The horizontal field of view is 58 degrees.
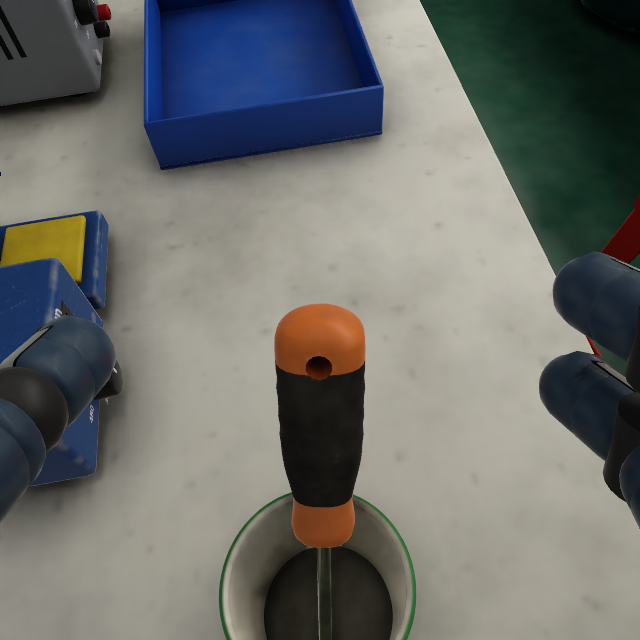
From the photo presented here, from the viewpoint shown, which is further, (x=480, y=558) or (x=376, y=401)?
(x=376, y=401)

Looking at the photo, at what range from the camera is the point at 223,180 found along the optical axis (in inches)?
19.83

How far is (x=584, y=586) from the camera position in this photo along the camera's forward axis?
1.030 feet

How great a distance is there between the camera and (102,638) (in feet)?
1.034

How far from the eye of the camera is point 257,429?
0.376m

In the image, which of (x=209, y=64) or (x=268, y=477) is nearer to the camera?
(x=268, y=477)

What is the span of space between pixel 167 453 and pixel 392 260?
0.701 feet

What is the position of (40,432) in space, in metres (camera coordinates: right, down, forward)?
(-0.049, 0.020, 0.102)

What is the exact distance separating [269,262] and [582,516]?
0.273m

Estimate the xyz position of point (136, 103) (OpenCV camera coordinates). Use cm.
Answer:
(-18.0, -21.2, 57.1)

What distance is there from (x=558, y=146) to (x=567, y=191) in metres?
0.171

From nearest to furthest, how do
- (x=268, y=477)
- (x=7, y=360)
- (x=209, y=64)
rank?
(x=7, y=360) → (x=268, y=477) → (x=209, y=64)

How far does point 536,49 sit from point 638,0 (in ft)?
0.968

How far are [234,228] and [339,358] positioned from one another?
30.2 cm

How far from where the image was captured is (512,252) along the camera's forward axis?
441 millimetres

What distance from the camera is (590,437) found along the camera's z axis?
11.4 centimetres

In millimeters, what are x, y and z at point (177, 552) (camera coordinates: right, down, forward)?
(-83, 135, 337)

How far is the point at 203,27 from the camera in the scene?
2.066ft

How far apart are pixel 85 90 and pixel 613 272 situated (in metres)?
0.577

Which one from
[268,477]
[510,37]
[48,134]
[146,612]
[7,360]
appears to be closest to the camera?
[7,360]

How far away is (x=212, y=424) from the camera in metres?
0.379

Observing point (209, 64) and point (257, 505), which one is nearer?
point (257, 505)

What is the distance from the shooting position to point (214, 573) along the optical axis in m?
0.330
